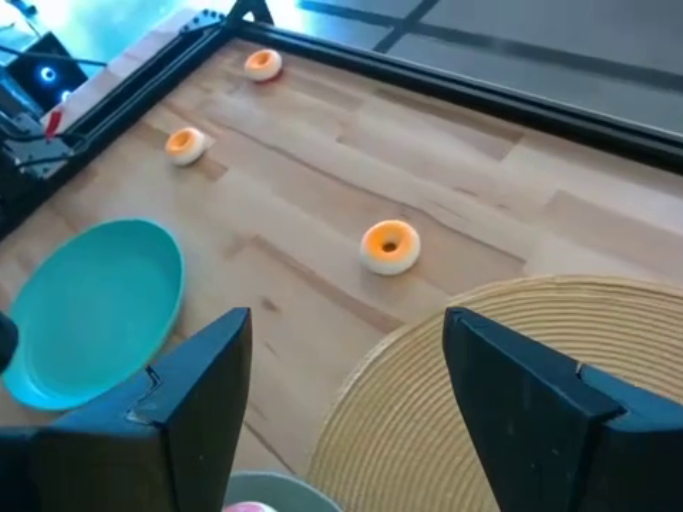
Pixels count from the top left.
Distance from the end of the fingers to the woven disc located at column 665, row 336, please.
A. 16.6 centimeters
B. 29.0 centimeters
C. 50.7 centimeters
B
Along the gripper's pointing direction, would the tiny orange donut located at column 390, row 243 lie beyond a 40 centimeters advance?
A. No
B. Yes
A
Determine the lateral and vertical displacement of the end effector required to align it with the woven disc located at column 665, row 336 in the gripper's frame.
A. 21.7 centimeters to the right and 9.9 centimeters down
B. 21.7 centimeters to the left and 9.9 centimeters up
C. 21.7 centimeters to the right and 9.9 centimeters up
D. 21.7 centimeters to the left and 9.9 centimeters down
A
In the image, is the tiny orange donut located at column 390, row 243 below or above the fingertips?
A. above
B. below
A
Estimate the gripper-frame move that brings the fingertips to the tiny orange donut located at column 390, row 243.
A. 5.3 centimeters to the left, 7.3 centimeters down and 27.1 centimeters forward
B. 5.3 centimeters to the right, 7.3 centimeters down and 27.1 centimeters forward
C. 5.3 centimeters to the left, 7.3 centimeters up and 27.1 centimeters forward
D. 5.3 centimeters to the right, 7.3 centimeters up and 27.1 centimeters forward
B
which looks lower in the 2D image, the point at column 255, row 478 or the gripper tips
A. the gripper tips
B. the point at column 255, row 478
B
